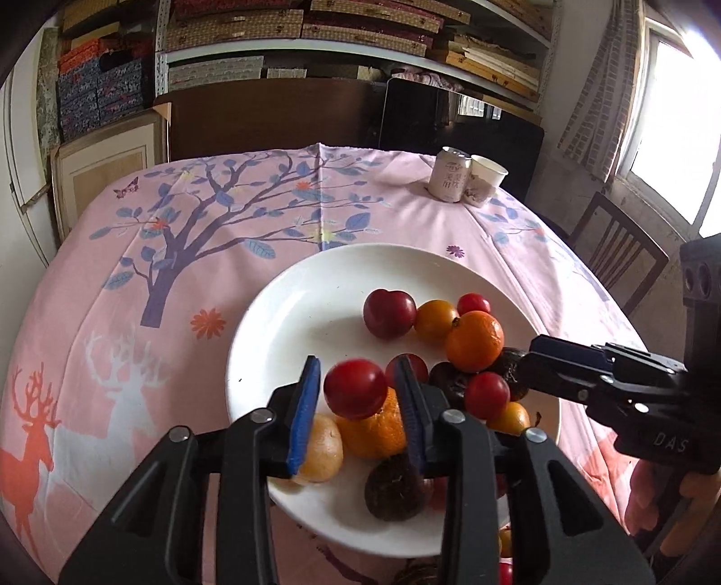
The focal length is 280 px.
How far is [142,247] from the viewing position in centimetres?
26.7

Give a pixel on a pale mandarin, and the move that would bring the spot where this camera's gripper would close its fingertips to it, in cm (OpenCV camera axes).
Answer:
(322, 450), offset (-1.7, 4.3, -0.6)

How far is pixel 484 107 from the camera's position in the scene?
38.26 inches

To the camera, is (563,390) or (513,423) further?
(513,423)

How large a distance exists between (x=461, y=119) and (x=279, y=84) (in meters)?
0.788

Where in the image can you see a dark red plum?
(389, 312)

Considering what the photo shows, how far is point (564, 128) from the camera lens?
98.4 centimetres

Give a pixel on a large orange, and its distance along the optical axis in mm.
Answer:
(474, 340), 171 mm

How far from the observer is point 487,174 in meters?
0.413

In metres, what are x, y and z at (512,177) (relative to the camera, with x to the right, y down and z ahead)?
(0.853, -0.648, 1.245)

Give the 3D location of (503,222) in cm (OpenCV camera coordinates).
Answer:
(25.9, -12.9, 42.8)

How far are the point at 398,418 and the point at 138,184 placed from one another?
0.568 meters

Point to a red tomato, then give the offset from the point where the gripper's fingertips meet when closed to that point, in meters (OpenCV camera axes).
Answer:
[354,394], offset (-0.001, 0.006, -0.021)

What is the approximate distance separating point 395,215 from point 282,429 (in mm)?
360

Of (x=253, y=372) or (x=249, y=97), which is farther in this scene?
(x=249, y=97)

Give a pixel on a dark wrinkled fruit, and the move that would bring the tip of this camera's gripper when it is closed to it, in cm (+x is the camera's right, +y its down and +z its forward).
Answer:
(394, 488), offset (2.0, 6.7, -1.0)

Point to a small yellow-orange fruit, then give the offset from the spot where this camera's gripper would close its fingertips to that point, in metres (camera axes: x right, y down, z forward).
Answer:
(434, 317), offset (0.060, -0.018, 0.077)

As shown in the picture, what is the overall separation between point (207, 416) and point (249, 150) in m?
1.079

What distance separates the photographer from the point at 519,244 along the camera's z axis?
391 mm

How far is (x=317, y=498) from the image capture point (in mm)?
128

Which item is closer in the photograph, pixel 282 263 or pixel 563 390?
pixel 563 390

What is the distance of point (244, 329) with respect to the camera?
0.179 metres

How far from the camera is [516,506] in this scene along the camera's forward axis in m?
0.049
